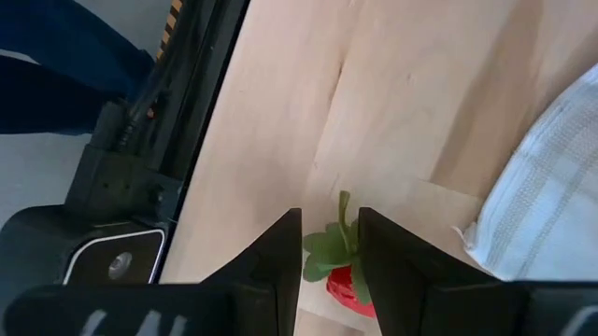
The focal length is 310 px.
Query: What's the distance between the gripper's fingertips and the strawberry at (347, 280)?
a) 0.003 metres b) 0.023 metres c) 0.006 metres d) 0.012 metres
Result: b
